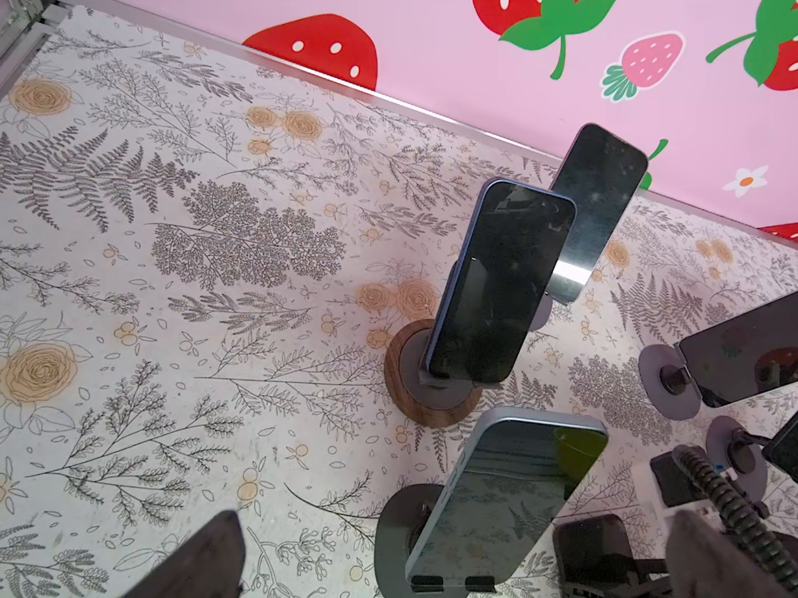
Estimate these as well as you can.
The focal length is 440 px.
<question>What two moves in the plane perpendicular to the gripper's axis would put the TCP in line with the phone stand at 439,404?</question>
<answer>Left by 0.5 inches / down by 6.6 inches.</answer>
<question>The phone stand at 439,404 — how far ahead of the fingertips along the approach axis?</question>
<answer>9.2 inches.</answer>
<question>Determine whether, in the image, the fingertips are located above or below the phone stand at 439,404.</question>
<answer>Below.</answer>
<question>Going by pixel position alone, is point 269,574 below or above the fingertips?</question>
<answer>Below.</answer>
